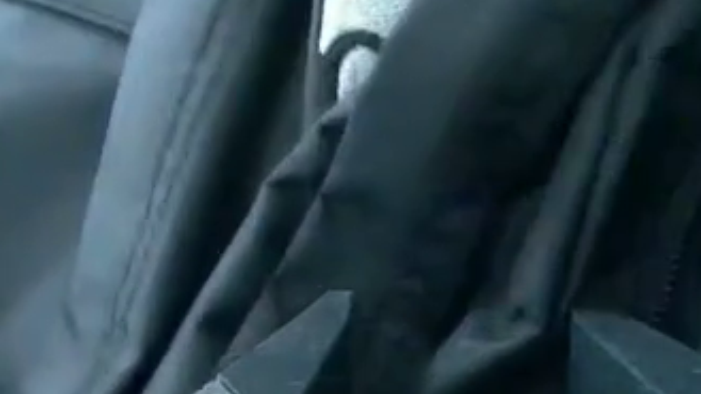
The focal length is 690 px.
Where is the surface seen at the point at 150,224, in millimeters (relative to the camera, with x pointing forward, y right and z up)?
(129, -36, -5)

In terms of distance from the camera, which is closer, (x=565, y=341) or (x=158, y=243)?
(x=565, y=341)

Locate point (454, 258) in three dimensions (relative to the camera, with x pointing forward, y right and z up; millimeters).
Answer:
(100, 15, -9)

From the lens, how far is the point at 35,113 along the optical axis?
16.4 cm

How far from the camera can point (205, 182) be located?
125 mm

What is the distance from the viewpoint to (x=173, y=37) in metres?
0.132

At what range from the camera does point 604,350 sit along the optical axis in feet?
0.267

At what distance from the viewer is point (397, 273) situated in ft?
0.333

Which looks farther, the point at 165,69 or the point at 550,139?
the point at 165,69

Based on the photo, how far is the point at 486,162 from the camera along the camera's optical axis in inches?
3.80

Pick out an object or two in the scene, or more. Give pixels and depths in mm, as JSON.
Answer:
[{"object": "backpack", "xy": [561, 88], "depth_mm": 92}]

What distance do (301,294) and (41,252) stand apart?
0.082 metres

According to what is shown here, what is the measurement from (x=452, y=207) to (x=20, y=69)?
0.119 metres

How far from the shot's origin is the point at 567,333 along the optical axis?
0.093 metres

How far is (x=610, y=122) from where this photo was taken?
9.0 cm

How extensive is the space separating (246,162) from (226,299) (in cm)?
2.7

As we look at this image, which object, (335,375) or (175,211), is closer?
(335,375)
